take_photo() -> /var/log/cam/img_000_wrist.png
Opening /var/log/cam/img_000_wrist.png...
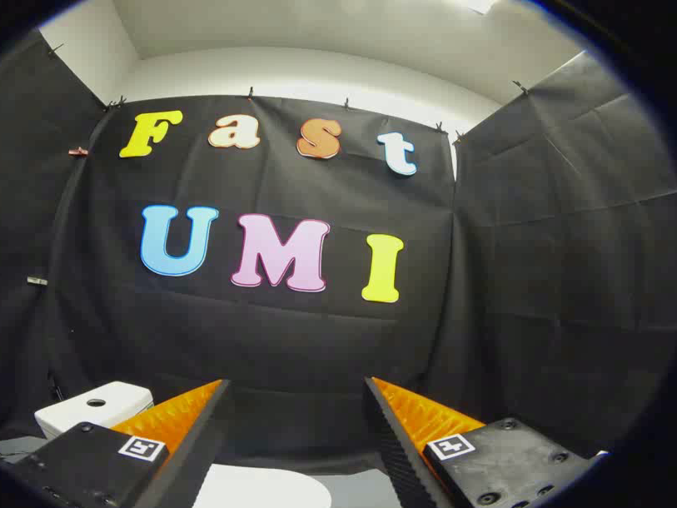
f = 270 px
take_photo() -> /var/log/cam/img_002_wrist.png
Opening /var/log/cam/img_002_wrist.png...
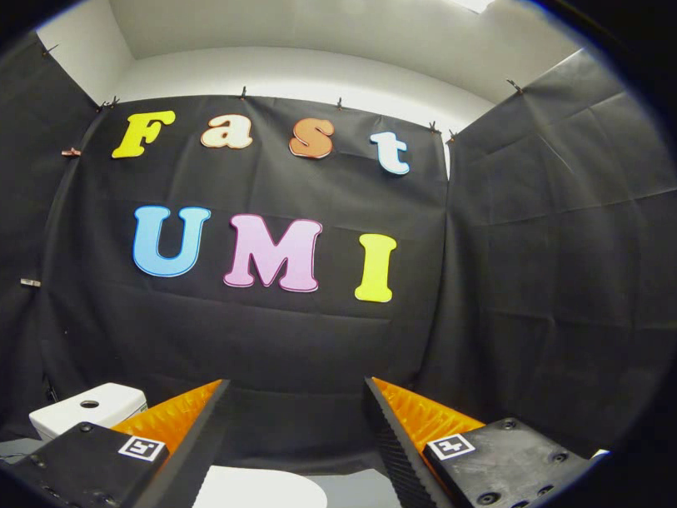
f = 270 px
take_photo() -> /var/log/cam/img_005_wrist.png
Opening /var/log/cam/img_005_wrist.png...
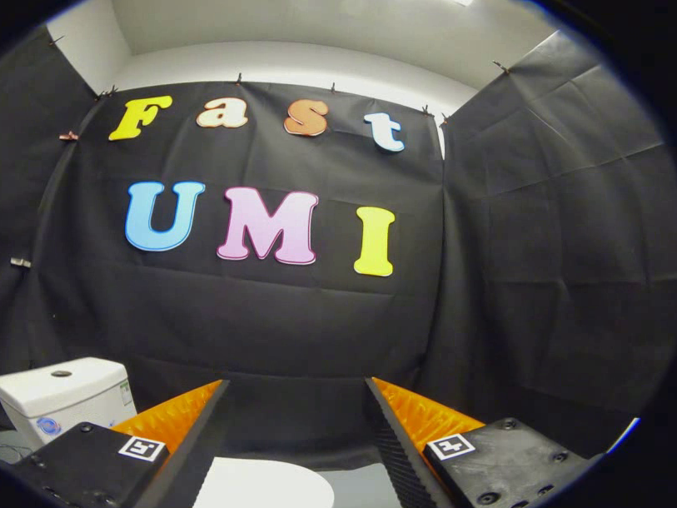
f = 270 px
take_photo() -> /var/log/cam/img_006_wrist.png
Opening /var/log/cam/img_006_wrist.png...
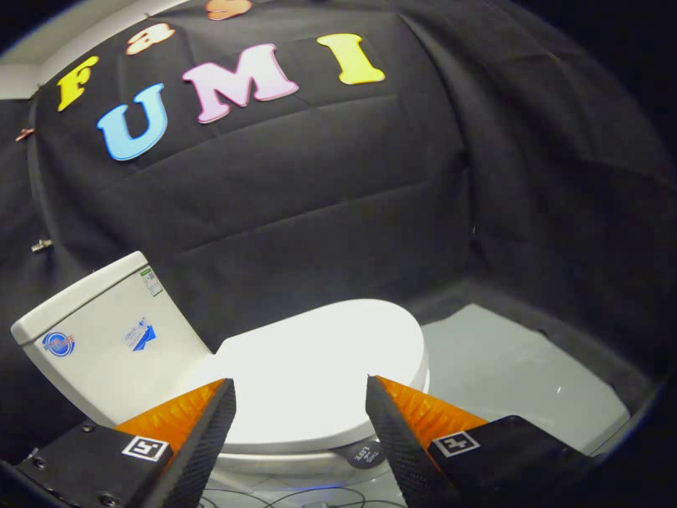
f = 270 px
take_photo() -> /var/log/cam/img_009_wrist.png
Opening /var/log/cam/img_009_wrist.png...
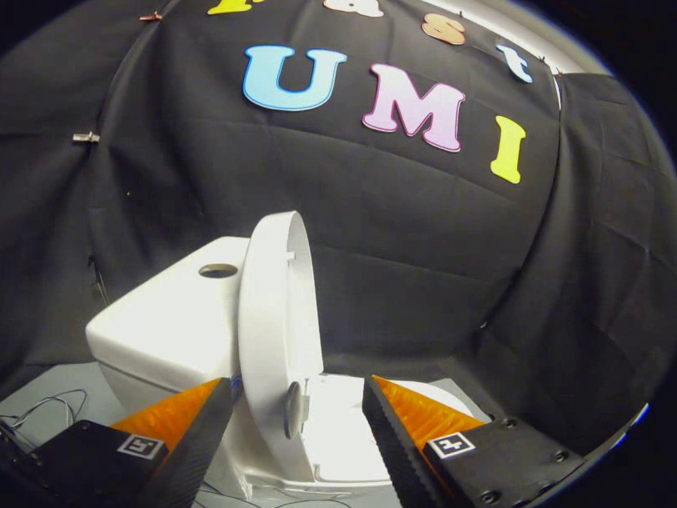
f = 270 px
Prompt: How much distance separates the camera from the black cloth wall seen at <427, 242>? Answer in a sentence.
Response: The camera's distance to the black cloth wall seen at <427, 242> comes out to 917 mm.

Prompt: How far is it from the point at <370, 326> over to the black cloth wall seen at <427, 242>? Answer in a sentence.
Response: The distance separating the point at <370, 326> and the black cloth wall seen at <427, 242> is roughly 420 mm.

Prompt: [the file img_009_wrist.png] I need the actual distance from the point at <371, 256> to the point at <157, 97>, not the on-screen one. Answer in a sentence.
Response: The point at <157, 97> lies at a distance from the point at <371, 256> of about 987 mm.

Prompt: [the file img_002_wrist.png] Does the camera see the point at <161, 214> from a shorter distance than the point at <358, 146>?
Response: yep

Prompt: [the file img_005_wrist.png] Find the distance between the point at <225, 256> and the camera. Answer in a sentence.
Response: The picture puts the point at <225, 256> at a depth of 891 mm.

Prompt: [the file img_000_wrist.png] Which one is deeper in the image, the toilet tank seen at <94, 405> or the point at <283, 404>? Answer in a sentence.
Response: In terms of distance to the camera, between the point at <283, 404> and the toilet tank seen at <94, 405> the larger belongs to the point at <283, 404>.

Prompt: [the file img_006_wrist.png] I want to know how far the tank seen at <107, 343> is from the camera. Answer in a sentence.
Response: Along the camera's viewing axis, the tank seen at <107, 343> is 295 mm out.

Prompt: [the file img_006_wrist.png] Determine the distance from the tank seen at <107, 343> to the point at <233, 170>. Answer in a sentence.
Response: The direct distance between the tank seen at <107, 343> and the point at <233, 170> works out to 698 mm.

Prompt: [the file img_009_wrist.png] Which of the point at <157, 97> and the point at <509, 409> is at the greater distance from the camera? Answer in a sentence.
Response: From the camera's viewpoint, the farther of the point at <157, 97> and the point at <509, 409> is the point at <509, 409>.

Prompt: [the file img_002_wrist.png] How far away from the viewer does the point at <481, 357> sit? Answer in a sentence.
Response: The point at <481, 357> appears at a camera distance of 831 mm.

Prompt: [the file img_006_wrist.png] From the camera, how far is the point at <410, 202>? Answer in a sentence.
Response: The camera sees the point at <410, 202> at a depth of 925 mm.

